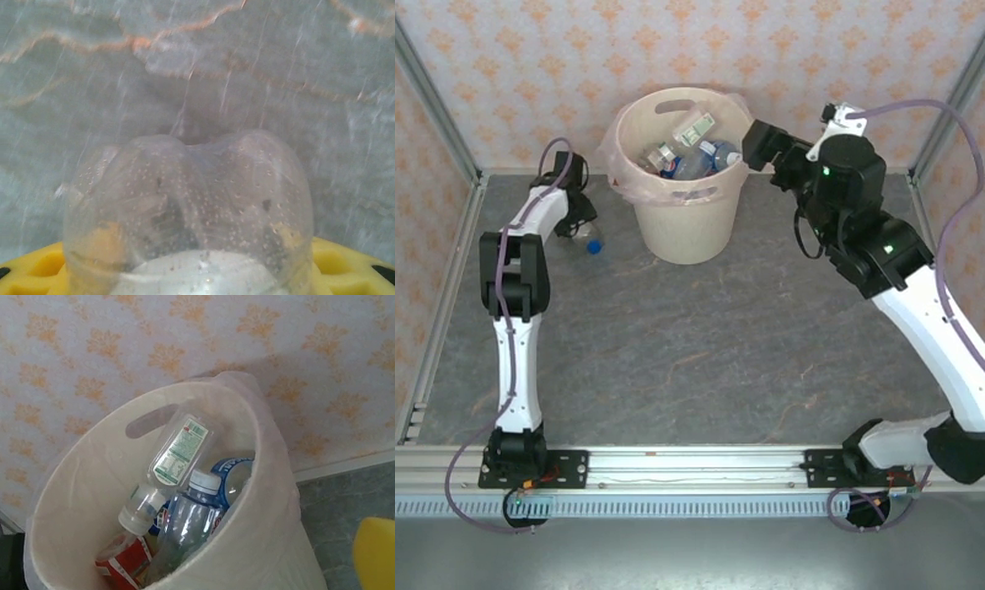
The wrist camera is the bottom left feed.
How much lateral travel brings the tool tip in line with the blue-cap bottle at (199, 493)? Round it.
Right by 4 centimeters

How much do the fingers need to go left or right to get in line with the red-labelled bottle at (129, 562)? Round it.
Left by 4 centimeters

Give the lateral move that would center the gripper on the thin liner at (275, 484). Round it.
Right by 9 centimeters

How far is the fingertip position from the white-cap bottle at (177, 454)? Round it.
34 centimeters

In the wrist image, what vertical offset does the red-labelled bottle at (129, 562) have from the end effector's pointing axis? Round it.
Down by 29 centimeters

